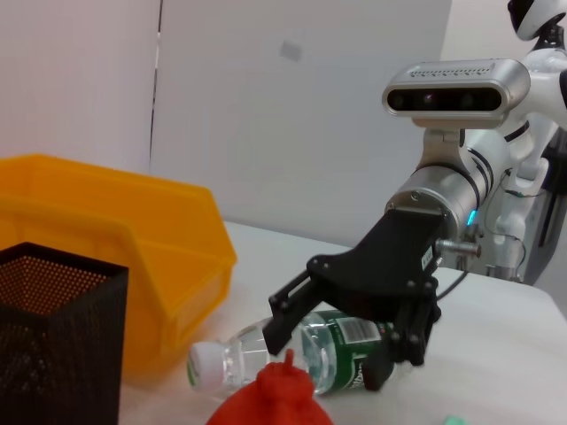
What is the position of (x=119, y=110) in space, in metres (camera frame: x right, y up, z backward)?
(-0.216, 0.143, -0.740)

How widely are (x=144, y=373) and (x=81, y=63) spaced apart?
0.400 meters

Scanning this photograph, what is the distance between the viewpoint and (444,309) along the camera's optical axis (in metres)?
0.610

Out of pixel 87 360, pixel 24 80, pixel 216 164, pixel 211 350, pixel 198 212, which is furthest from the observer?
pixel 216 164

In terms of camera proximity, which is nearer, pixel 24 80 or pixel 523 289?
pixel 24 80

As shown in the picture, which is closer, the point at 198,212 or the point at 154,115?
the point at 198,212

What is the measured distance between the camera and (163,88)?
2.676ft

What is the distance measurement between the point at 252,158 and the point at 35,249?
508 mm

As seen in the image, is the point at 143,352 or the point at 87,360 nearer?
the point at 87,360

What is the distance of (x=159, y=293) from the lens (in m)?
0.364

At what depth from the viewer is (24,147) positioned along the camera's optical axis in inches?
22.63

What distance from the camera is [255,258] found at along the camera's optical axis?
68.8cm

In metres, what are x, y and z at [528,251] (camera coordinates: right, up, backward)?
(0.918, -0.137, -1.993)

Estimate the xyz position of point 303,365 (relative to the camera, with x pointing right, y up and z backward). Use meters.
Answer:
(0.018, -0.105, -0.377)

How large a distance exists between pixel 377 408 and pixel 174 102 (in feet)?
1.866

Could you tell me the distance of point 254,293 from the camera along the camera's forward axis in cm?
57.8

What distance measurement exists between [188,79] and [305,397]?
2.011 ft

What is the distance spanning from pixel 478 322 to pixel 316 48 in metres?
0.419

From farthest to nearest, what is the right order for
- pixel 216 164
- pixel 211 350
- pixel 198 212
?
pixel 216 164, pixel 198 212, pixel 211 350

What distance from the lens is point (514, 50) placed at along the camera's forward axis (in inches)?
88.83

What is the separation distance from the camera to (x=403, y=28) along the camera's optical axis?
0.726 m

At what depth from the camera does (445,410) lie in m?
0.415

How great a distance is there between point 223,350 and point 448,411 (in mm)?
182
